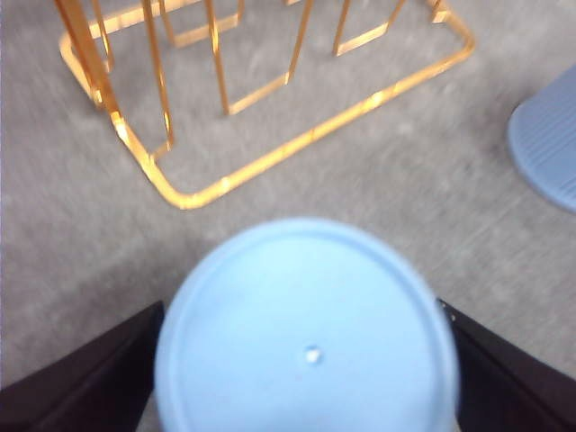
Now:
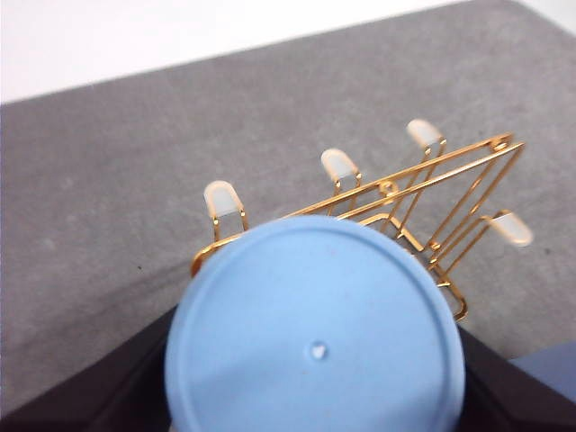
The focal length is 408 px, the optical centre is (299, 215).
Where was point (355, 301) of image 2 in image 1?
moved
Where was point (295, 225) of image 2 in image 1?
moved
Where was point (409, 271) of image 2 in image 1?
moved
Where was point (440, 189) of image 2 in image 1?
out of view
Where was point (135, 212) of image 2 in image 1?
out of view
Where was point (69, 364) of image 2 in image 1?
out of view
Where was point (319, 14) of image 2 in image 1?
out of view
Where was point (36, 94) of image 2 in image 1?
out of view
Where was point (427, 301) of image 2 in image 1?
moved
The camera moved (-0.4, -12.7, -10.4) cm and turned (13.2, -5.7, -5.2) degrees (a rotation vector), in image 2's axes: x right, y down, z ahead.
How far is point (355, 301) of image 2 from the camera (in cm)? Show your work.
In image 1: it moved, so can't triangulate
Estimated depth ≈ 8.3 cm
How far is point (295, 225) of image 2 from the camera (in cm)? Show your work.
In image 1: it moved, so can't triangulate
Estimated depth ≈ 8.7 cm
